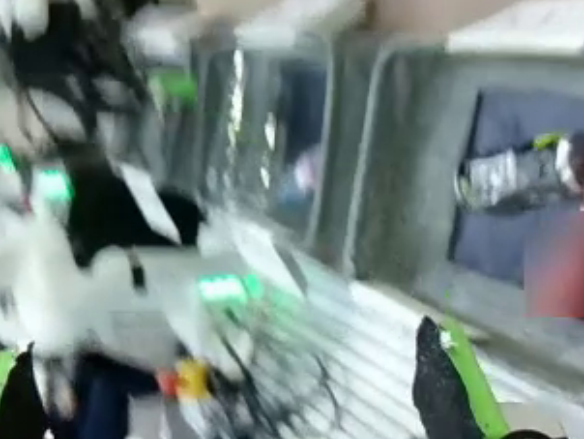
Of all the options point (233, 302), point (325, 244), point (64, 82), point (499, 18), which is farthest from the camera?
point (233, 302)

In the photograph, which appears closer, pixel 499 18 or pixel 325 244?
pixel 499 18

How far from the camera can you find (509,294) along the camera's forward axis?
575 mm

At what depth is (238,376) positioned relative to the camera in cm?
120.9

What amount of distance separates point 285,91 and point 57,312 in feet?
1.71

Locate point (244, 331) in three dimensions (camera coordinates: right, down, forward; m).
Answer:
(-0.078, 0.190, 1.185)

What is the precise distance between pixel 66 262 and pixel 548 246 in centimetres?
81.1

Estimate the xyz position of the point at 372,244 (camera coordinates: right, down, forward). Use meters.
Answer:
(0.072, 0.022, 0.626)

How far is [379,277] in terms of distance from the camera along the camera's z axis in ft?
2.07

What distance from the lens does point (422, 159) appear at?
636 millimetres

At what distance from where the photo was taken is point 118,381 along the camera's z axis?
2265mm

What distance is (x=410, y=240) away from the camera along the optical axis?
0.64 meters

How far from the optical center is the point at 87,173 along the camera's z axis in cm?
218.1

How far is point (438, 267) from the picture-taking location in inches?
25.21

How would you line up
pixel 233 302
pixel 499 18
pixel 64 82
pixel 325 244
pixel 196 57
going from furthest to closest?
pixel 233 302 → pixel 196 57 → pixel 325 244 → pixel 64 82 → pixel 499 18

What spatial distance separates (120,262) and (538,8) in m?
0.83

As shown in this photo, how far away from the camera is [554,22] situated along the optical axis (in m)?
0.47

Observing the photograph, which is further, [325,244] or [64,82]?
[325,244]

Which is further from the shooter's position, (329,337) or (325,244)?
(329,337)

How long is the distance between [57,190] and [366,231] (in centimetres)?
173.7

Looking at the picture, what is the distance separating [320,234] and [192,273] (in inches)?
21.72

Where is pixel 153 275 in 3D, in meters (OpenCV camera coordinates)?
(-0.229, 0.095, 1.163)

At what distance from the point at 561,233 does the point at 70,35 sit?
433 millimetres
